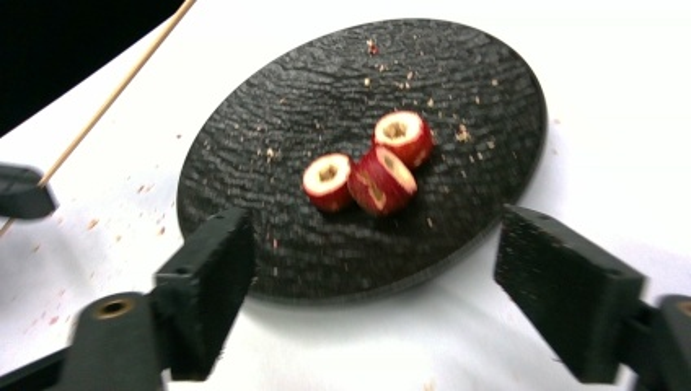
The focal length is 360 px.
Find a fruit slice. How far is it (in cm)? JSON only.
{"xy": [401, 129], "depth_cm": 17.9}
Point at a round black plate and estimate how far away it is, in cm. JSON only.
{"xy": [300, 113], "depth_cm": 23.8}
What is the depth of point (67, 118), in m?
0.398
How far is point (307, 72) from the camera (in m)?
0.255
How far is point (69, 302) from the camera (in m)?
0.221
